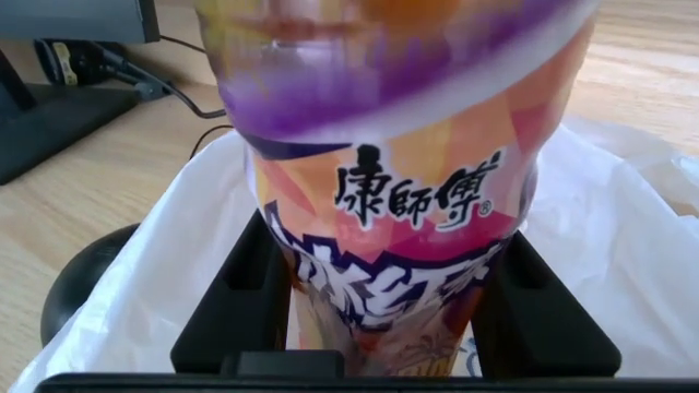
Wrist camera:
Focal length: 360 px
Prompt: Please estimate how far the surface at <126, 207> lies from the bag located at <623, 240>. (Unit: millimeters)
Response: Approximately 325 mm

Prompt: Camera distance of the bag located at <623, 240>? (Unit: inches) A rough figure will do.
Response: Approximately 7 in

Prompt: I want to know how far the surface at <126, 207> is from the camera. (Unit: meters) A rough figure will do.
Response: Approximately 0.28 m

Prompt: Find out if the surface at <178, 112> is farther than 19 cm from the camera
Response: Yes

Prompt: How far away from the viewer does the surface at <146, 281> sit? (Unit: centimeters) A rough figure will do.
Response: Approximately 11 cm

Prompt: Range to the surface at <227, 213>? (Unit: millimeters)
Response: Approximately 142 mm

